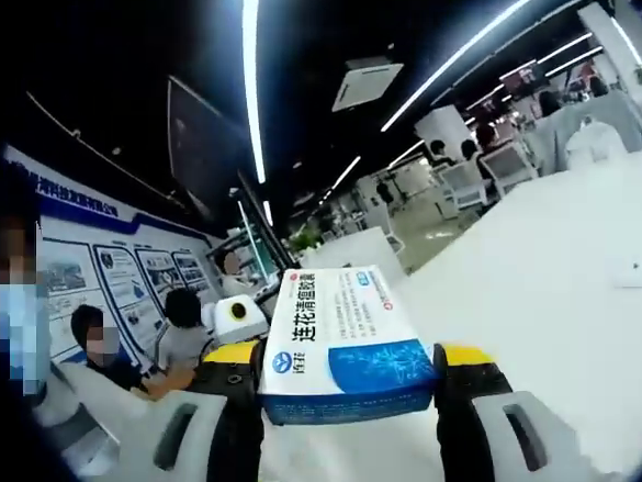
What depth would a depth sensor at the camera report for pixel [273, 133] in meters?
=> Pixel [273, 133] sits about 3.28 m away.
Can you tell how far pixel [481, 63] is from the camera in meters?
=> The camera is 2.65 m from pixel [481, 63].
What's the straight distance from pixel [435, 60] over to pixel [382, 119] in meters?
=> I'd say 1.67 m.
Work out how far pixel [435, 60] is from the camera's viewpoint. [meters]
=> Maybe 2.62 m.
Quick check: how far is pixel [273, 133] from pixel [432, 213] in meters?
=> Just about 3.29 m.
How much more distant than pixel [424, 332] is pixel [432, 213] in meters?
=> 3.91 m behind.
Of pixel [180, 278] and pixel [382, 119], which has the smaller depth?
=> Pixel [180, 278] is closest.
